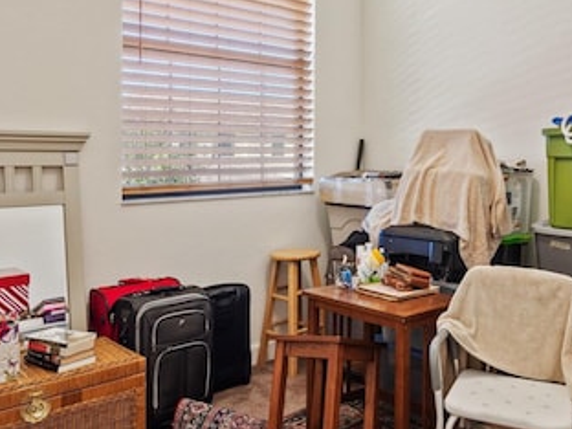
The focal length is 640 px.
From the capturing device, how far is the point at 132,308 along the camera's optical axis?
114 inches

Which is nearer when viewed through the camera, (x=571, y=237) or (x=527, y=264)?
(x=571, y=237)

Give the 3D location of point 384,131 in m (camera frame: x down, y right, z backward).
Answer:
(-0.54, 0.64, -4.05)

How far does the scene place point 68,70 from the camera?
118 inches

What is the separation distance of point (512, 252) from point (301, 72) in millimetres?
1677

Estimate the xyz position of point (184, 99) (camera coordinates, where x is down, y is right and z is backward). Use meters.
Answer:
(-0.61, -0.52, -3.41)

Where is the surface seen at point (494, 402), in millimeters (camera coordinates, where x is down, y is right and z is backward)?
(598, 668, -2029)

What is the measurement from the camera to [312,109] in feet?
12.9

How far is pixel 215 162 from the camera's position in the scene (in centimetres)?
357

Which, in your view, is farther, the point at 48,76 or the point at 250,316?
the point at 250,316

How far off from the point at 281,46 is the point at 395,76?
741 mm

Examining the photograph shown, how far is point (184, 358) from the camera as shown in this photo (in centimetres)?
300

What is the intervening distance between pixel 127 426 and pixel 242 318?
2.99 feet

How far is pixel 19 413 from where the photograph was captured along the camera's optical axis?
2.37 m

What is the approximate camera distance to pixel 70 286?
300 cm

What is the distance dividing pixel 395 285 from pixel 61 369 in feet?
4.20

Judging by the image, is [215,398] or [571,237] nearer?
[571,237]

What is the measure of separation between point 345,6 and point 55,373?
2.71 metres

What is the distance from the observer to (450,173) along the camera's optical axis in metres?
2.90

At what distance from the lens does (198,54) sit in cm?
343

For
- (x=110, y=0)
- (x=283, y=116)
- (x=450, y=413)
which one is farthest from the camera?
(x=283, y=116)

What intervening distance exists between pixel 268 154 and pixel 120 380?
163 cm

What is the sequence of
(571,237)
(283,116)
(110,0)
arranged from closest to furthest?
(571,237) → (110,0) → (283,116)
